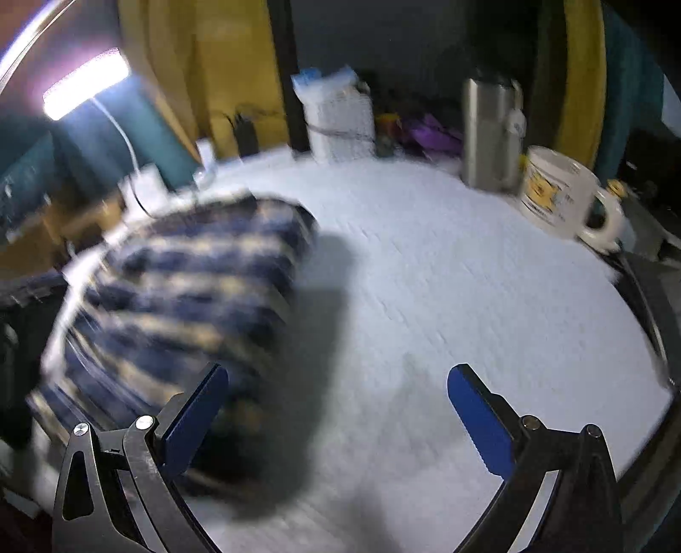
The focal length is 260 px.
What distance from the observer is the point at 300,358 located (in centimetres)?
16.9

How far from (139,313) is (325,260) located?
0.162 metres

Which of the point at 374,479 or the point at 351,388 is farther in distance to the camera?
the point at 351,388

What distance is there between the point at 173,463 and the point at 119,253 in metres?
0.235

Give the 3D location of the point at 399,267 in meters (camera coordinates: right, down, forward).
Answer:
(0.050, -0.020, 0.213)

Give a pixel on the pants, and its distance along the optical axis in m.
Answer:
(183, 289), 0.164 m

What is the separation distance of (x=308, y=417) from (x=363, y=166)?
0.354 metres

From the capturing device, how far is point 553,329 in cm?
14.6

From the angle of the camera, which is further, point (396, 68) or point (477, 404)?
point (396, 68)

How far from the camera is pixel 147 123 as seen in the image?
292mm

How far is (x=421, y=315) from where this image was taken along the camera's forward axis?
179 millimetres

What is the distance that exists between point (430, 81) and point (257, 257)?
51.6 centimetres

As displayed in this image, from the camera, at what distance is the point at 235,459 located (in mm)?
118

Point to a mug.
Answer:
(562, 196)

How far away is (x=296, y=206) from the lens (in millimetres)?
222

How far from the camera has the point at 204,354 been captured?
132 mm

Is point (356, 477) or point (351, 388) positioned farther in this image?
point (351, 388)

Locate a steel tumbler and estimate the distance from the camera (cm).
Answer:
[490,136], 22.9 cm

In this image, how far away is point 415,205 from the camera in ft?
0.904

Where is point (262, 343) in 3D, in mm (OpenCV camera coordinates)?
(-46, 31, 153)
